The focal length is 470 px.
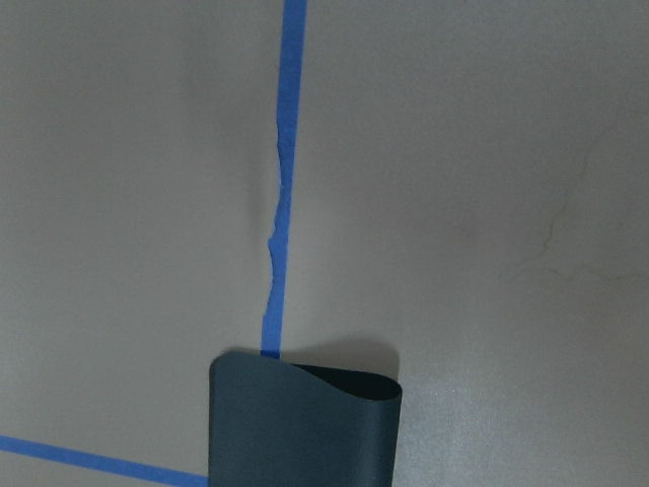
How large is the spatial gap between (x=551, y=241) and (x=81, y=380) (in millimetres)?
251

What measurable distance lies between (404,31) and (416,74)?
0.058 feet

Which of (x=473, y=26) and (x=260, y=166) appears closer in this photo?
(x=473, y=26)

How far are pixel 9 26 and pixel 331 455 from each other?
25.7cm

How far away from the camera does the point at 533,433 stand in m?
0.223

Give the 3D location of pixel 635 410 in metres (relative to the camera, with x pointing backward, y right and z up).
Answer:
(-0.213, 0.142, -0.077)

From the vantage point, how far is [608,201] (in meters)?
0.195

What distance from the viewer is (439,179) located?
20.4cm

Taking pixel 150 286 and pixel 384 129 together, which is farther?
pixel 150 286

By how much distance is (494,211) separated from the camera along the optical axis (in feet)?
0.668

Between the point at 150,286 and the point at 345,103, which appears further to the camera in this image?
the point at 150,286

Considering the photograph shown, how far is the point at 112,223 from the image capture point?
0.768 feet

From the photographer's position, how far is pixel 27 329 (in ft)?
0.840

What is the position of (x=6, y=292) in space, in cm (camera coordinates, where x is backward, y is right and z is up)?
(-25.3, -17.3, -2.8)

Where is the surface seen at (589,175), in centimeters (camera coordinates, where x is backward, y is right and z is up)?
(-19.4, 11.0, 2.8)

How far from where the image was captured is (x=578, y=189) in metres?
0.196

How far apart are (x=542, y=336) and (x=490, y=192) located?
0.232 feet

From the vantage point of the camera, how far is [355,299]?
0.730ft

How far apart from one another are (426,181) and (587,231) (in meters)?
0.071

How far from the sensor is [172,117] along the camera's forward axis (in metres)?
0.216

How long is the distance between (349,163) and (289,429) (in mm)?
135
